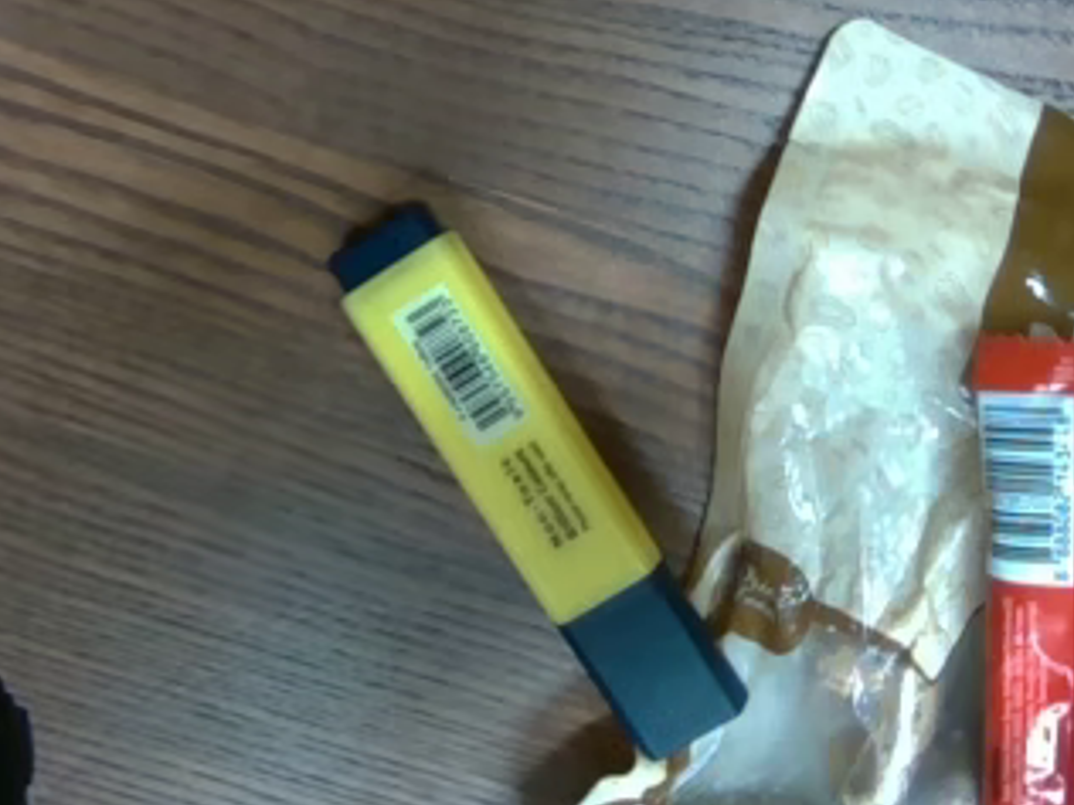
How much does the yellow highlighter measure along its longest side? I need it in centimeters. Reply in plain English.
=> Looks like 11.5 cm.
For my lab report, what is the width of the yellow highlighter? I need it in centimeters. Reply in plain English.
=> My estimate is 2.4 cm.
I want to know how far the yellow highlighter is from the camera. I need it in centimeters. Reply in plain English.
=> About 20.3 cm.
